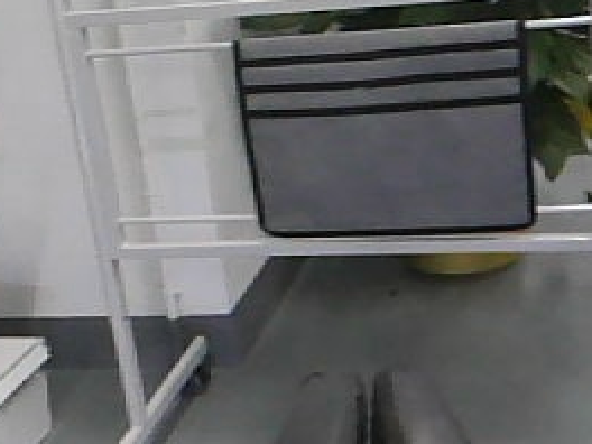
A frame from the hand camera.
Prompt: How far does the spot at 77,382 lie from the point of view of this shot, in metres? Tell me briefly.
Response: Roughly 1.94 metres from the viewpoint.

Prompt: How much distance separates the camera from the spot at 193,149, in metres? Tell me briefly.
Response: 1.77 metres, roughly.

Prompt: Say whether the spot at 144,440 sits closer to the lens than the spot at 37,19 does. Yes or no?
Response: Yes.

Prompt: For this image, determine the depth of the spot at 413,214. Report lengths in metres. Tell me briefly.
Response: The spot at 413,214 sits about 1.41 metres away.

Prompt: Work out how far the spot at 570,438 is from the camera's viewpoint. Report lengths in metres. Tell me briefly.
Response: I'd estimate 1.55 metres.

